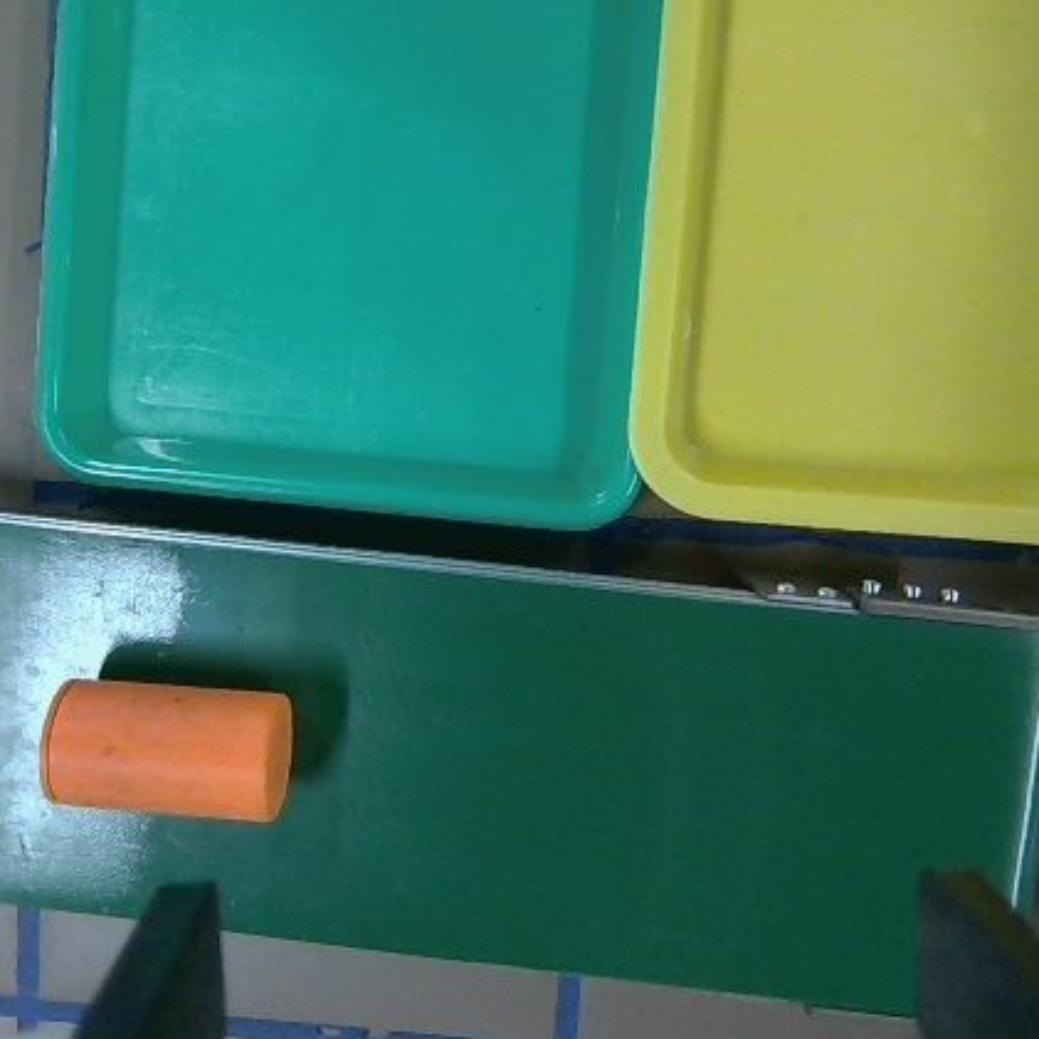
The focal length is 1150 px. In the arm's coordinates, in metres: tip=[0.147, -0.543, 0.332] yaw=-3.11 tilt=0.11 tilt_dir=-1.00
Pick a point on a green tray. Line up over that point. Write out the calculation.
Green tray: pixel (349, 154)
Where the gripper would land: (553, 634)
Gap right in the picture ≈ -0.081 m
Gap up in the picture ≈ 0.195 m
Picture right, in the arm's axes = (cos(yaw), sin(yaw)) = (cos(-3.11), sin(-3.11)) = (-1.000, -0.032)
Picture up, in the arm's axes = (-sin(yaw), cos(yaw)) = (0.032, -1.000)
Move = gap right × picture right + gap up × picture up = -0.081 × (-1.000, -0.032) + 0.195 × (0.032, -1.000) = (0.087, -0.192) m
New position = tip + move = (0.147, -0.543) + (0.087, -0.192) = (0.234, -0.735) m
Distance to move = √(0.087² + (-0.192)²) = 0.211 m
Lined up before the move (within 0.02 m)? 0.211 ≥ 0.02, so no
